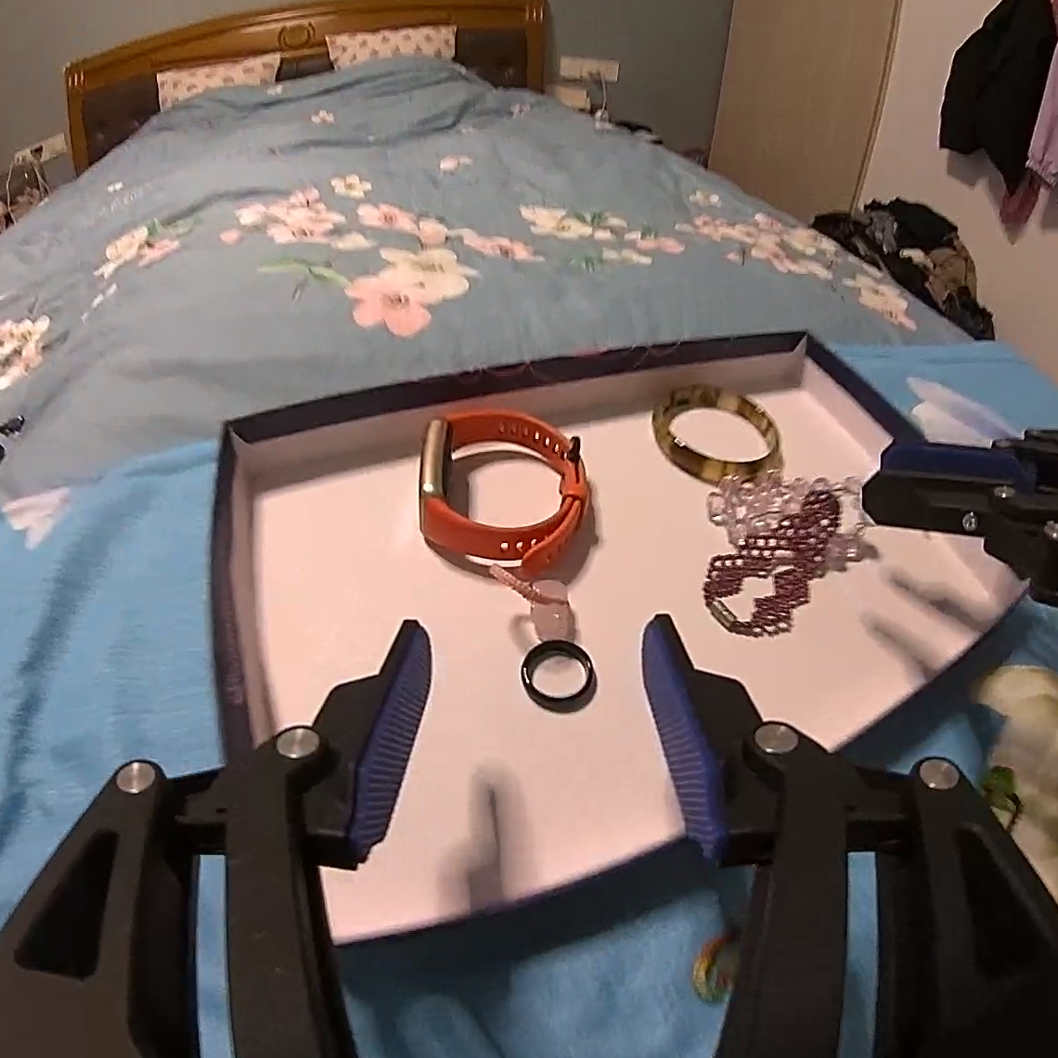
Query: how wide would u say the orange watch is
(Unit: inches) Round it. Say it as you would aloud.
Result: Two inches.
Query: Depth-wise, which is further back, the shallow white-lined tray or the orange watch?
Result: The orange watch.
Query: Let me check the distance from the shallow white-lined tray located at (522, 798) to the orange watch located at (449, 530). (Unit: inches) Round it. Say it as you would aloud.
Result: Four inches.
